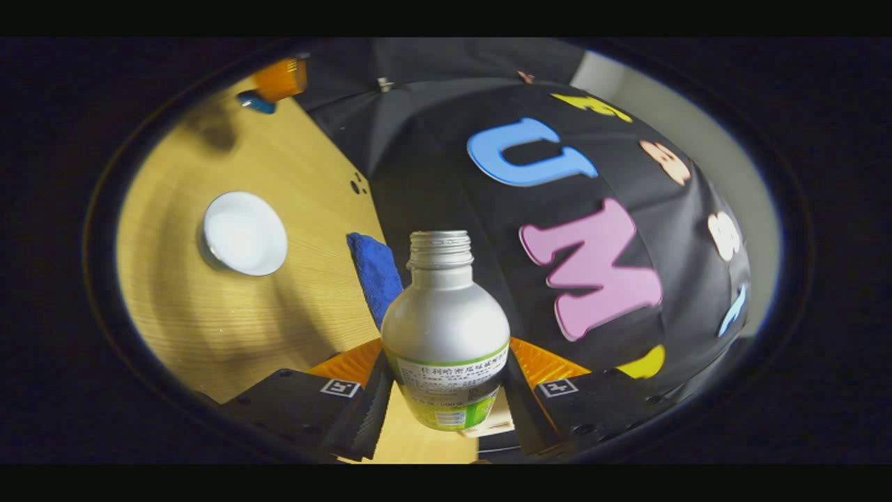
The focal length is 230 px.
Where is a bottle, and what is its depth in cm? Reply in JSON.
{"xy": [444, 326], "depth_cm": 9.3}
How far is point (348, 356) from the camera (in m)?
0.109
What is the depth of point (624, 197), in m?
0.421
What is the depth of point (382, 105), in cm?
56.9
